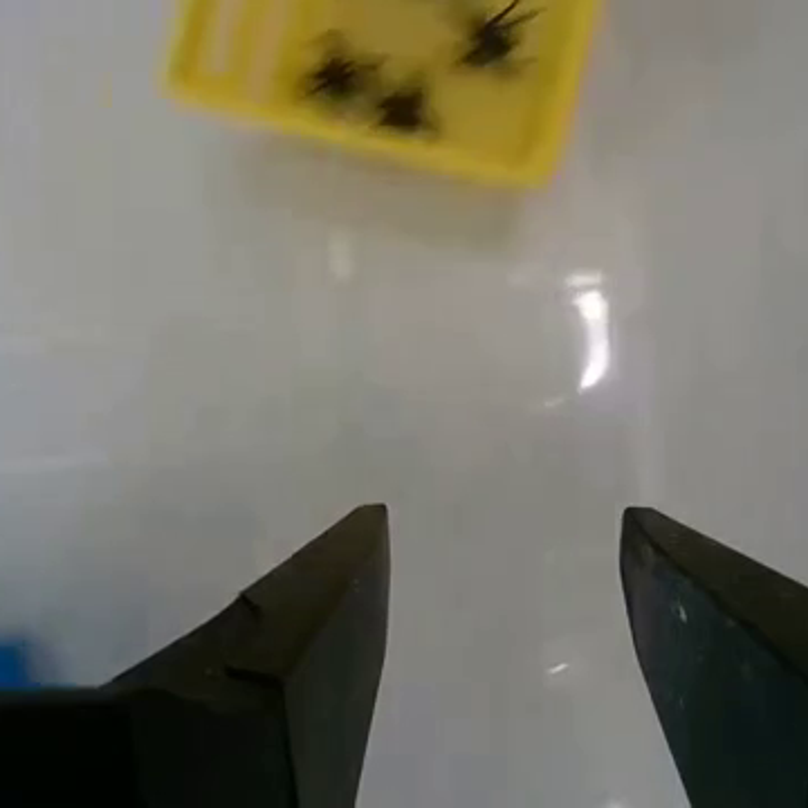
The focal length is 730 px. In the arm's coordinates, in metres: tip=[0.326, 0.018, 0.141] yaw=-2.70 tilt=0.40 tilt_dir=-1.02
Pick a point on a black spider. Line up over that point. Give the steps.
Black spider: at (503, 41)
Going straight down, the gripper lands at: (491, 485)
Gap right in the image ≈ 0.005 m
Gap up in the image ≈ 0.153 m
Image right, in the arm's axes = (cos(yaw), sin(yaw)) = (cos(-2.70), sin(-2.70)) = (-0.904, -0.427)
Image up, in the arm's axes = (-sin(yaw), cos(yaw)) = (0.427, -0.904)
Move = gap right × image right + gap up × image up = 0.005 × (-0.904, -0.427) + 0.153 × (0.427, -0.904) = (0.061, -0.140) m
Target = tip + move = (0.326, 0.018) + (0.061, -0.140) = (0.387, -0.122) m
Distance to move = √(0.061² + (-0.140)²) = 0.153 m
Lined up before moving (within 0.02 m)? 0.153 ≥ 0.02, so no
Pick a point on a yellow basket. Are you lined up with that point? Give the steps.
Yellow basket: at (427, 81)
Going straight down, the gripper lands at: (491, 485)
Gap right in the image ≈ -0.022 m
Gap up in the image ≈ 0.139 m
Image right, in the arm's axes = (cos(yaw), sin(yaw)) = (cos(-2.70), sin(-2.70)) = (-0.904, -0.427)
Image up, in the arm's axes = (-sin(yaw), cos(yaw)) = (0.427, -0.904)
Move = gap right × image right + gap up × image up = -0.022 × (-0.904, -0.427) + 0.139 × (0.427, -0.904) = (0.079, -0.116) m
Target = tip + move = (0.326, 0.018) + (0.079, -0.116) = (0.405, -0.098) m
Distance to move = √(0.079² + (-0.116)²) = 0.140 m
Lined up (within 0.02 m)? 0.140 ≥ 0.02, so no
